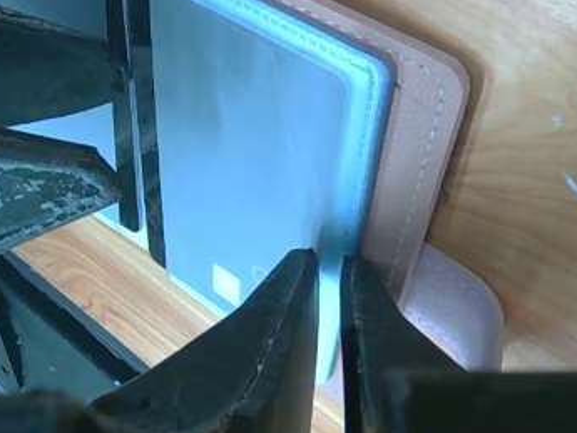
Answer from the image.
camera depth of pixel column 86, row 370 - 13.0 inches
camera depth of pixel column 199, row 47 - 5.7 inches
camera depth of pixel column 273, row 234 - 6.3 inches
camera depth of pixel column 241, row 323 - 4.2 inches
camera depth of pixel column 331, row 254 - 5.8 inches
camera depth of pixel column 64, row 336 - 13.0 inches
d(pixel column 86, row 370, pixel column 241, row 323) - 9.6 inches
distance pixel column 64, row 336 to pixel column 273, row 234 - 7.9 inches
